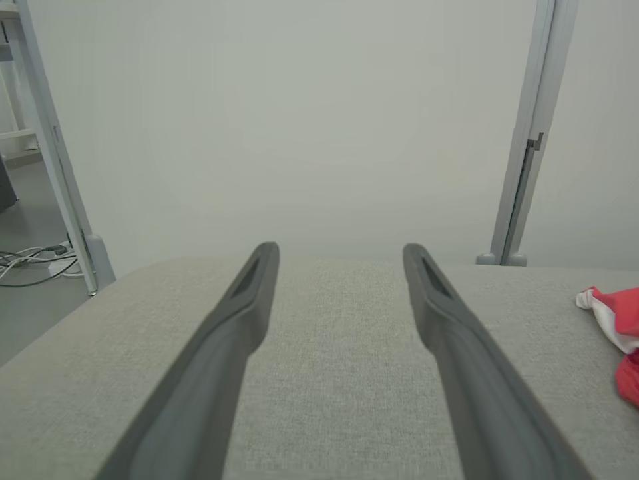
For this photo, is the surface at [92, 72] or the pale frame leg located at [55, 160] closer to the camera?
The surface at [92, 72] is the nearer one.
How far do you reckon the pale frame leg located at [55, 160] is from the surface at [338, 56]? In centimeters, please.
They're about 71.9 centimeters apart.
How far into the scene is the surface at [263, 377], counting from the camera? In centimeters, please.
About 27.1 centimeters from the camera.
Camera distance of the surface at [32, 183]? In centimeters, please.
Around 219.8 centimeters.
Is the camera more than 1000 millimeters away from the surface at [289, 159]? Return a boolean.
false
